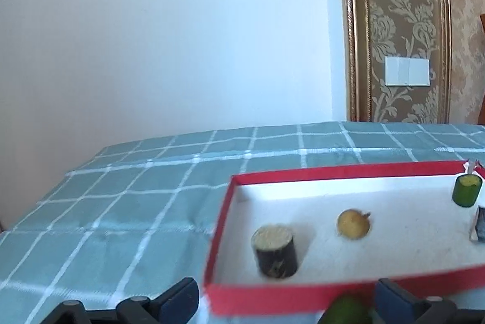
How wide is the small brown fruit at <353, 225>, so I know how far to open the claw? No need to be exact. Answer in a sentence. It measures about 32 mm.
